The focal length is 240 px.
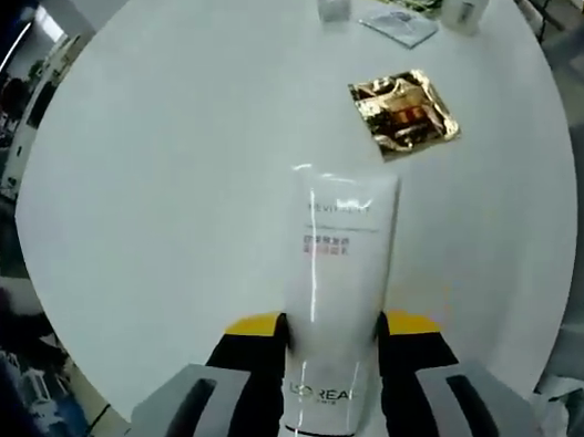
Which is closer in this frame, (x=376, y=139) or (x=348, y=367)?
(x=348, y=367)

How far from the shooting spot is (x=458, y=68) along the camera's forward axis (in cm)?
13.3

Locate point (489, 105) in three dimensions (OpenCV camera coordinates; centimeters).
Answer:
(15.7, -9.4, 12.4)

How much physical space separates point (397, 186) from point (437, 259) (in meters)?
0.05

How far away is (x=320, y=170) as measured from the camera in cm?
14.0

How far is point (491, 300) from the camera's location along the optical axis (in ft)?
0.35

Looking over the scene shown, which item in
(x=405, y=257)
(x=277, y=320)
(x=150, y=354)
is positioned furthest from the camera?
(x=150, y=354)

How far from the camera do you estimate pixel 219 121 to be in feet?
0.53

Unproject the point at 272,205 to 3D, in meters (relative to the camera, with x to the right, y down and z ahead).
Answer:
(-0.012, -0.008, 0.143)

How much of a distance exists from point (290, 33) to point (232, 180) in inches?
5.89

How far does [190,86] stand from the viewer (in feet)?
0.58

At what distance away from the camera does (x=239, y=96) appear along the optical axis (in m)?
0.16

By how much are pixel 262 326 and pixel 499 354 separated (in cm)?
16.6

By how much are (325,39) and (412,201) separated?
158 mm

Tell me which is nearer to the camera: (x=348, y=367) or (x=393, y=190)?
(x=348, y=367)

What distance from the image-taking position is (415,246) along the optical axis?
0.403 ft

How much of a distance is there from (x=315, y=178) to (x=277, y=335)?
0.09 metres

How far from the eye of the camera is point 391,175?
0.432ft

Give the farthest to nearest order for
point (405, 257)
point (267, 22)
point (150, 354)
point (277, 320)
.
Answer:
point (267, 22) > point (150, 354) > point (405, 257) > point (277, 320)

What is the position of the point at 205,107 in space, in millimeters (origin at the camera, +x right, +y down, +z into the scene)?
(-73, -88, 167)

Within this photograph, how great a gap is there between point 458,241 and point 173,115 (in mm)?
239

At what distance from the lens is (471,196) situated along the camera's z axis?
0.12m
